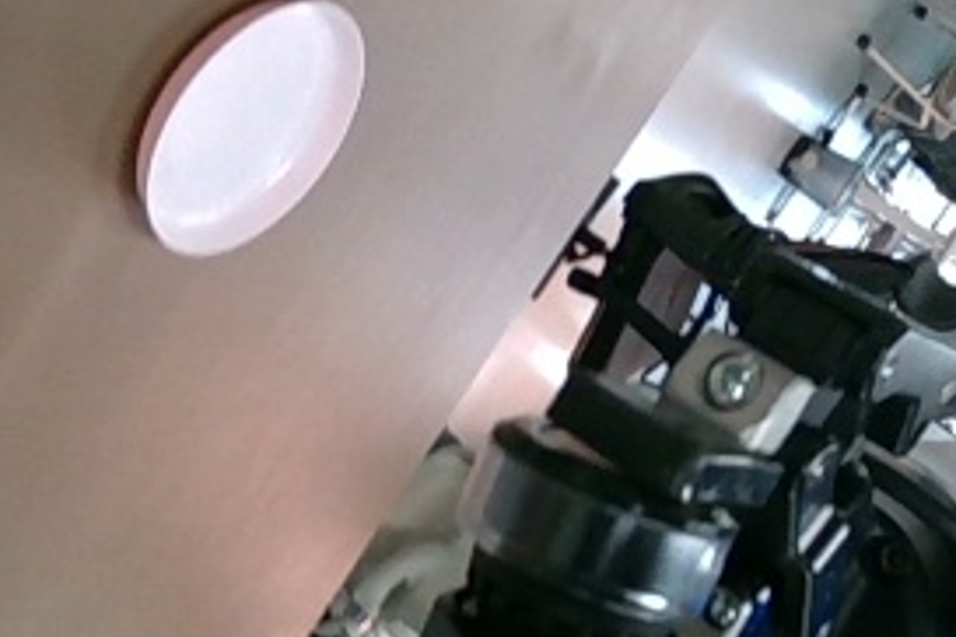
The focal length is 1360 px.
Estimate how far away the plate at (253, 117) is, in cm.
87.2
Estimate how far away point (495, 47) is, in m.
1.122
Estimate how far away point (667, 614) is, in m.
0.312
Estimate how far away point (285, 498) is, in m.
1.335
